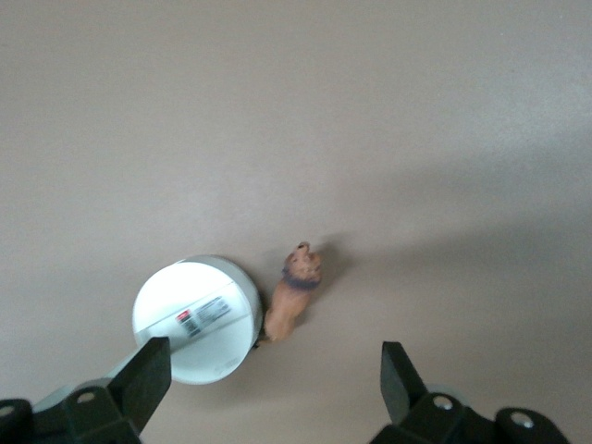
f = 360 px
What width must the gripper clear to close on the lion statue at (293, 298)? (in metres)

0.031 m

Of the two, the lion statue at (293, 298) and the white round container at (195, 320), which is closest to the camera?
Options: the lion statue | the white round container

the lion statue

